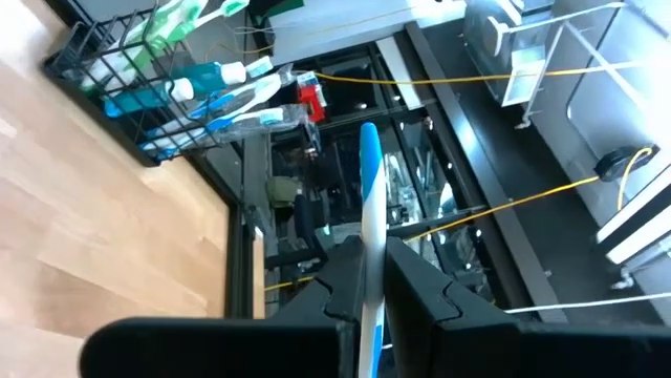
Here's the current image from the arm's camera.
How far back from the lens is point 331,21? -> 5.03 m.
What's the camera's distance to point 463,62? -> 4.39 m.
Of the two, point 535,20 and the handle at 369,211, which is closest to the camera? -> The handle at 369,211.
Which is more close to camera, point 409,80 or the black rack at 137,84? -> The black rack at 137,84.
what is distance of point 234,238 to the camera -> 0.63 m.
